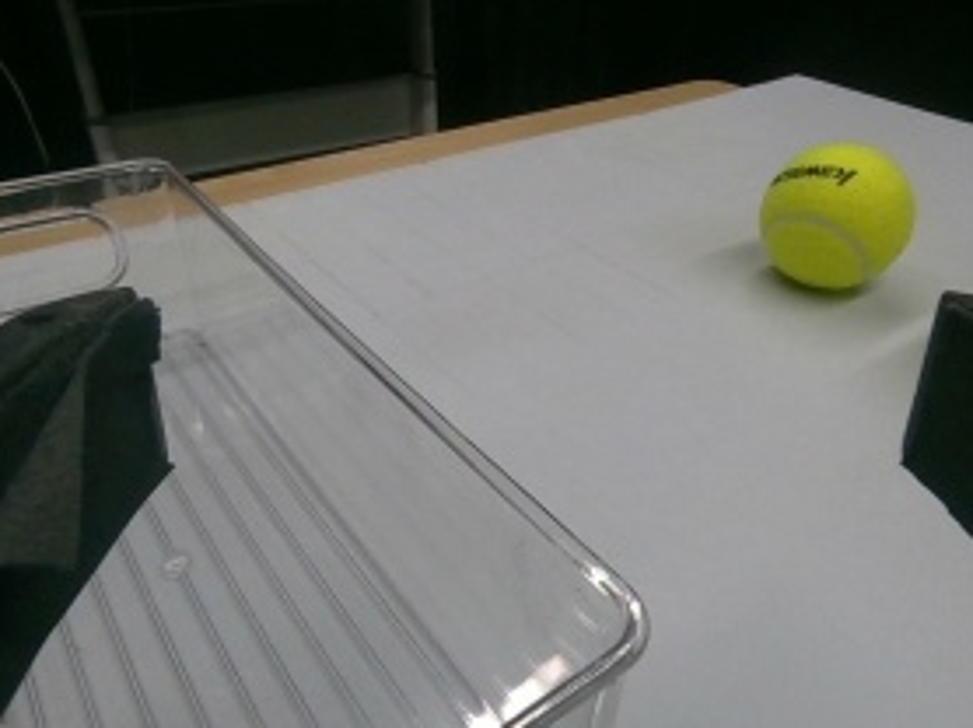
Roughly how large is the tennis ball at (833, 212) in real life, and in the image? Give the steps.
True size ~ 6.3 cm
Edge pixels: (786, 165), (888, 266)
Size in pixels = sqrt((888 - 786)**2 + (266 - 165)**2) = 144 px
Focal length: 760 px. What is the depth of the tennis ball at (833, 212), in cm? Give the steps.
Depth = focal length * true size / size in pixels = 760 * 6.3 / 144 = 33.2 cm
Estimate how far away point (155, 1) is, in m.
1.420
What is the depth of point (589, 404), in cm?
27.7
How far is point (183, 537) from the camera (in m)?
0.217
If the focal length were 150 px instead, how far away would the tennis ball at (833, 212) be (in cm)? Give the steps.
Depth = focal length * true size / size in pixels = 150 * 6.3 / 144 = 6.6 cm
